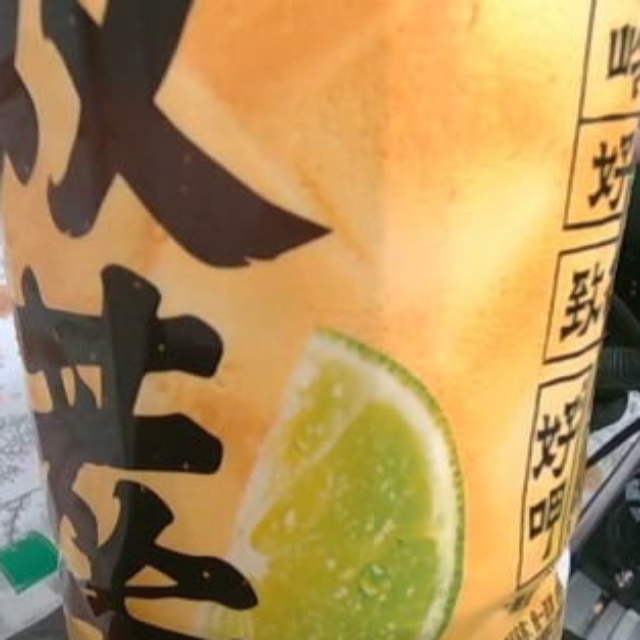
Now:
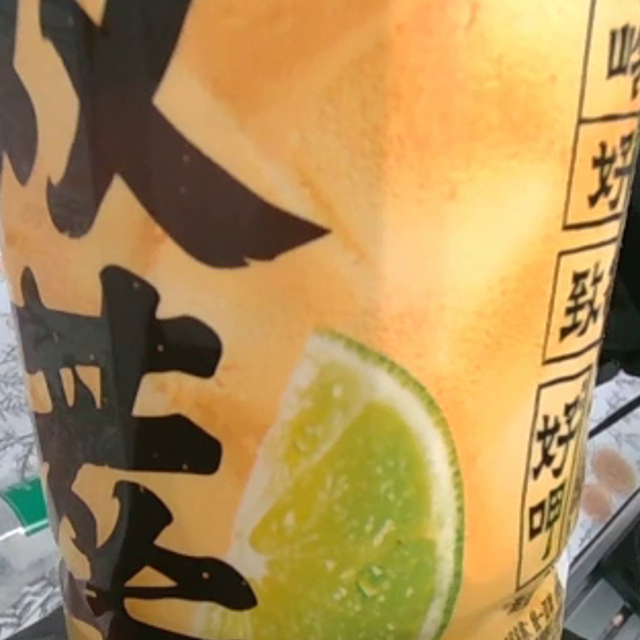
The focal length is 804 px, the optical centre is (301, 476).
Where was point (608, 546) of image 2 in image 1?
[582, 537]
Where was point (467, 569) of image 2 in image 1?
moved
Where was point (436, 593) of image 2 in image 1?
moved
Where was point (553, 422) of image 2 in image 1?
on the gripper
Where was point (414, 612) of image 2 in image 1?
moved
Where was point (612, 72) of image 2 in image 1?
on the gripper
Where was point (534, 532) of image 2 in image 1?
on the gripper
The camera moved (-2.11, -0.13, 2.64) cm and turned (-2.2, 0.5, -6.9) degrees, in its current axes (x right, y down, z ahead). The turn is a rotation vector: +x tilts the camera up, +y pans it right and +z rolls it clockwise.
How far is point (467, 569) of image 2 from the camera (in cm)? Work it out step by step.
Match in image 1: it moved, so can't triangulate
Depth ≈ 6.6 cm
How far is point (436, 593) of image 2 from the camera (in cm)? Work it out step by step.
Match in image 1: it moved, so can't triangulate
Depth ≈ 6.5 cm
